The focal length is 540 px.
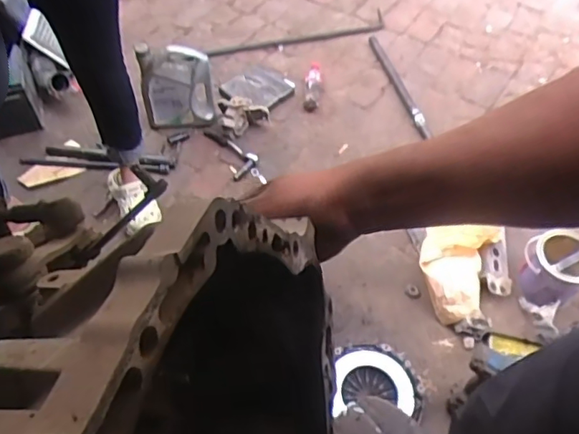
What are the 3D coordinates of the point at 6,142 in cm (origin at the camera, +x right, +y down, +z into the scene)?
(-79.4, -21.0, 151.8)

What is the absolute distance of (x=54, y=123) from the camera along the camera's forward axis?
161.1 centimetres

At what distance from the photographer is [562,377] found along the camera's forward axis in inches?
23.74

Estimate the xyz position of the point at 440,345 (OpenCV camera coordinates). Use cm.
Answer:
(37.6, 32.1, 134.8)

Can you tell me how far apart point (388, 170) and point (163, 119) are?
4.075ft

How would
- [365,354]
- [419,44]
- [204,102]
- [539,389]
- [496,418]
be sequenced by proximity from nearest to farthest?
1. [539,389]
2. [496,418]
3. [365,354]
4. [204,102]
5. [419,44]

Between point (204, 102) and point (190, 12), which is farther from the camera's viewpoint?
point (190, 12)

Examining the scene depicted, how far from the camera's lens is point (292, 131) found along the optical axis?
5.423 feet

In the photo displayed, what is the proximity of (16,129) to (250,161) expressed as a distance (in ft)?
2.17

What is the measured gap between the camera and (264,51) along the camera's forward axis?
6.000 ft

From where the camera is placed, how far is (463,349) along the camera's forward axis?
53.04 inches

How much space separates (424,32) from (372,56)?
0.33 meters

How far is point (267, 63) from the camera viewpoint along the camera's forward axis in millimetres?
1806

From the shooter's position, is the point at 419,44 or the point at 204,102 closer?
the point at 204,102

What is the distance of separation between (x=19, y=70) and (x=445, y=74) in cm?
139.7

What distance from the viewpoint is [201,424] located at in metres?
0.43

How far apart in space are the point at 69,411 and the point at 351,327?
4.067 feet

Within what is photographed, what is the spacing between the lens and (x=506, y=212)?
40.4 cm

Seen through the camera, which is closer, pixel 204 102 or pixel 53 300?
pixel 53 300

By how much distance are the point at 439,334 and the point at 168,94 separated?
98.0 centimetres

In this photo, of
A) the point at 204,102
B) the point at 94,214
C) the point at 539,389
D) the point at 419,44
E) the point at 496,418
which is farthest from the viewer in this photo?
the point at 419,44

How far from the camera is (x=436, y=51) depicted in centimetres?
206.2

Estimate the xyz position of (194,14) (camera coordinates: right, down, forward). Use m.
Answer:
(-0.327, -0.697, 1.862)
